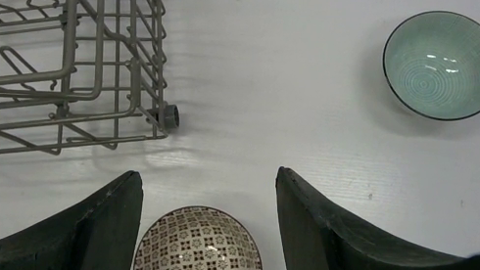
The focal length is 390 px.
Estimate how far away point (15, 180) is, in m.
0.442
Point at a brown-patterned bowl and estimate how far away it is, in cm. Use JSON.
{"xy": [197, 266], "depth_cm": 39.0}
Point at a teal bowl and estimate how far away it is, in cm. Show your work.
Pixel: (443, 61)
Edges: (443, 12), (443, 119)
Apparent size = 119 − 12 = 107 px
True size ≈ 10.7 cm
Distance = focal length × true size / apparent size = 390 × 10.7 / 107 = 39.0 cm
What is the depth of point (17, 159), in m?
0.447
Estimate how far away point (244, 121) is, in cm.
43.4
